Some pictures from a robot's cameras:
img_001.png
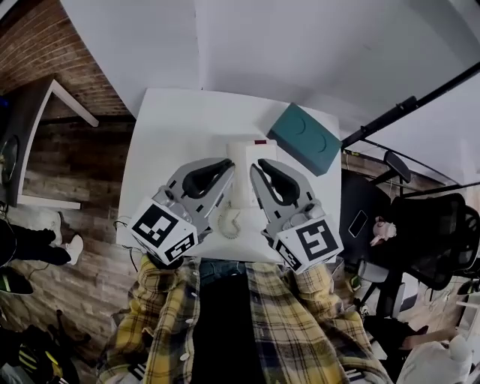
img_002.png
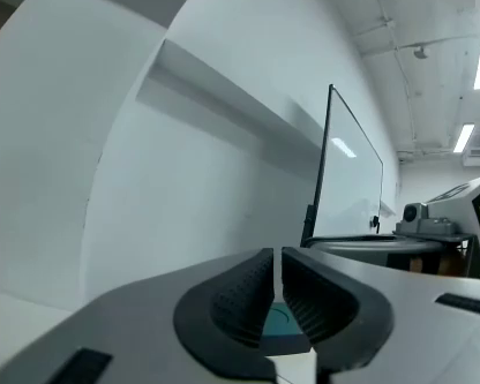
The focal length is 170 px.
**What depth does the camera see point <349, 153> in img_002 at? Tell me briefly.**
Approximately 776 mm.

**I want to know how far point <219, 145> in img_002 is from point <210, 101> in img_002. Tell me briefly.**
roughly 177 mm

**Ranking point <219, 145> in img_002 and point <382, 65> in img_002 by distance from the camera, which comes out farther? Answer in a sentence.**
It would be point <382, 65> in img_002.

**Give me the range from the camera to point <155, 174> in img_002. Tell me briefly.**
Around 565 mm.

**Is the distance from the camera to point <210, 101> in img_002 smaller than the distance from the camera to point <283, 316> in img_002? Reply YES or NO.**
NO

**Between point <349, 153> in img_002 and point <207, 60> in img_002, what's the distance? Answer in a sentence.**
It's about 791 mm.

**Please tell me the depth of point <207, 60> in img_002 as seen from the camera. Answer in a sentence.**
The depth is 439 mm.

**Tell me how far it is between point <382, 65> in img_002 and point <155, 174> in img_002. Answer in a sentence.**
The distance is about 2523 mm.

